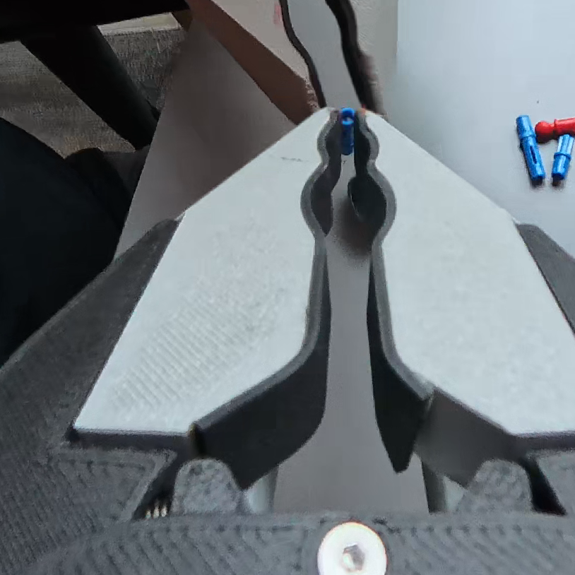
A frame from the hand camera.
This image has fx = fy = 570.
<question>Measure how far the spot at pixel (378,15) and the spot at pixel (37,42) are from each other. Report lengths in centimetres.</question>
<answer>32.7cm</answer>
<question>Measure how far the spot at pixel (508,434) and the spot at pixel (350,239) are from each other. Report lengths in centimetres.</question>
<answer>14.0cm</answer>
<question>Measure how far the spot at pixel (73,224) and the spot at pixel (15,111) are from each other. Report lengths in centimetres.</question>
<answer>124.2cm</answer>
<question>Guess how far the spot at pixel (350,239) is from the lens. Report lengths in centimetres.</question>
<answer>20.2cm</answer>
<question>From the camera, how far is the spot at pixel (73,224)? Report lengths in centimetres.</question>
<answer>31.6cm</answer>
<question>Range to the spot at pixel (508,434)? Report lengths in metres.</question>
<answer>0.066m</answer>
